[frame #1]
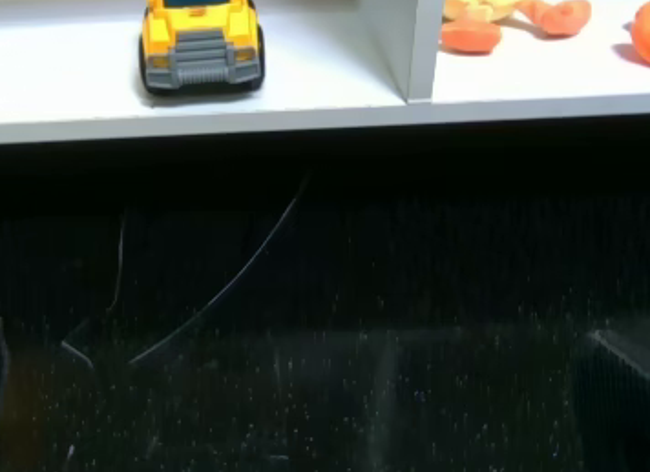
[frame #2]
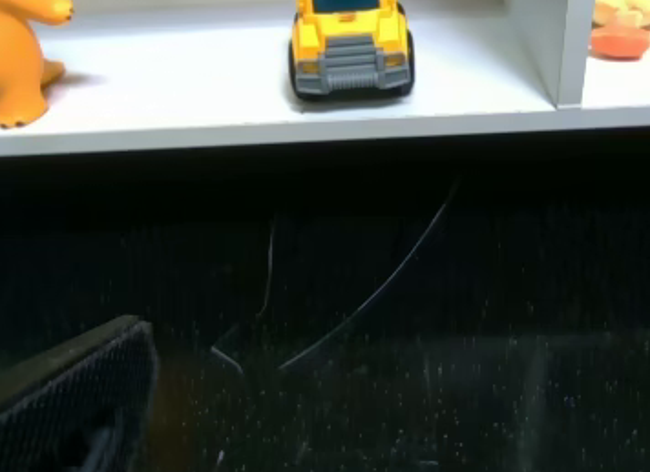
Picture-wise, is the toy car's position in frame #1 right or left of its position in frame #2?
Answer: Left
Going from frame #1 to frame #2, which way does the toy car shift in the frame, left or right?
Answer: Right
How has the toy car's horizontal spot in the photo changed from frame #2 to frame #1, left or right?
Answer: Left
